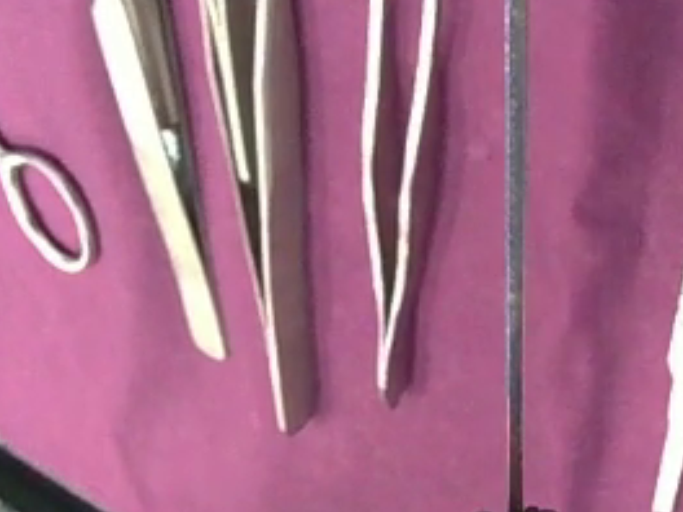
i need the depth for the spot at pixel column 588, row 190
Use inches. 6.2 in
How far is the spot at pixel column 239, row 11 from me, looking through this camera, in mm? 181 mm
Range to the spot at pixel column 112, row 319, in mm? 270 mm
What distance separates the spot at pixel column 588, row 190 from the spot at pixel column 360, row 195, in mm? 45 mm
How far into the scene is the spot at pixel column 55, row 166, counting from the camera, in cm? 25.1 cm
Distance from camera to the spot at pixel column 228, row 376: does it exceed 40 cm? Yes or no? no
